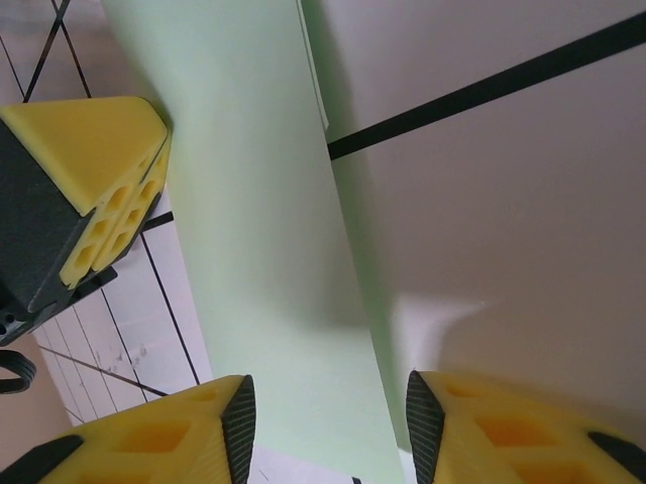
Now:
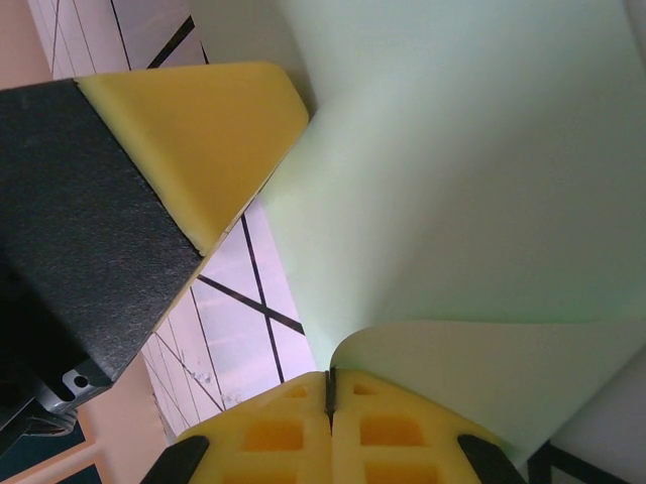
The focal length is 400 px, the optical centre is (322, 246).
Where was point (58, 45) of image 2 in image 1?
out of view
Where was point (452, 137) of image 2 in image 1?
[183, 21]
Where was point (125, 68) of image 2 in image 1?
[15, 86]
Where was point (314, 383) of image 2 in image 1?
on the gripper
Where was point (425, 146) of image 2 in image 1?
[176, 33]
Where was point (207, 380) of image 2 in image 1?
[120, 361]
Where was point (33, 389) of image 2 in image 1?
out of view
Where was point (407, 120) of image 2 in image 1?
[166, 23]
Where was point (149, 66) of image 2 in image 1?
[34, 72]
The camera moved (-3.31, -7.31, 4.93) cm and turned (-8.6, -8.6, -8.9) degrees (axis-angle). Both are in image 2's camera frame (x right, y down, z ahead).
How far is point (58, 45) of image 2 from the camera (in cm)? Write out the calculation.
In image 1: out of view, so can't triangulate
Depth by eye ~ 39.0 cm
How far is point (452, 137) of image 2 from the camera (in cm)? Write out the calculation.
In image 1: (183, 21)
Lens distortion: small
Corrected for the turn = (183, 21) rotated by (8.6, 8.6, 8.9) degrees = (279, -72)
Disparity in y = -72 - 137 = -209 px
Pixels from centre = -72 - 246 = -318 px
Depth = (focal length * move down - pixels from centre * move ahead) / disparity = (400 * (-7.31) - (-318) * 4.93) / (-209) = (-2924 - (-1567.74)) / (-209) = -1356.26 / (-209) = 6.5 cm
